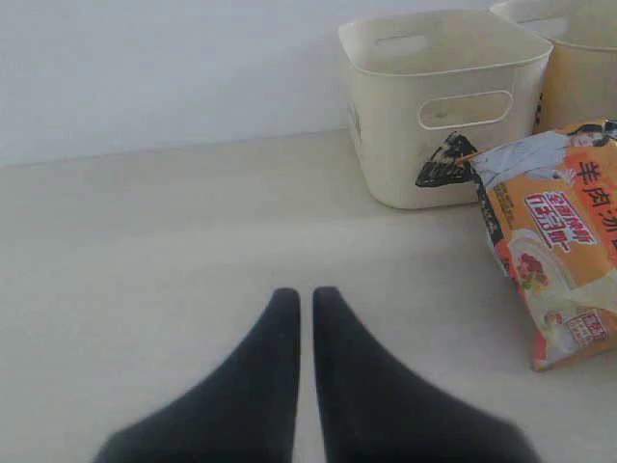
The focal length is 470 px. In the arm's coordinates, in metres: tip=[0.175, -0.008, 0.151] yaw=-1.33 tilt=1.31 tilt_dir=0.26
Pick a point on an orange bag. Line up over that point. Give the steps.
Orange bag: at (559, 251)
Where the gripper would land: below the image
Gap right in the image ≈ 0.142 m
Gap up in the image ≈ 0.139 m
Image right, in the arm's axes = (cos(yaw), sin(yaw)) = (cos(-1.33), sin(-1.33)) = (0.238, -0.971)
Image up, in the arm's axes = (-sin(yaw), cos(yaw)) = (0.971, 0.238)
Move = gap right * image right + gap up * image up = 0.142 * (0.238, -0.971) + 0.139 * (0.971, 0.238) = (0.169, -0.105) m
New position = tip + move = (0.175, -0.008) + (0.169, -0.105) = (0.344, -0.113) m
Length of the move = sqrt(0.169^2 + (-0.105)^2) = 0.199 m
Lined up before the move (within 0.02 m)? 0.199 >= 0.02, so no
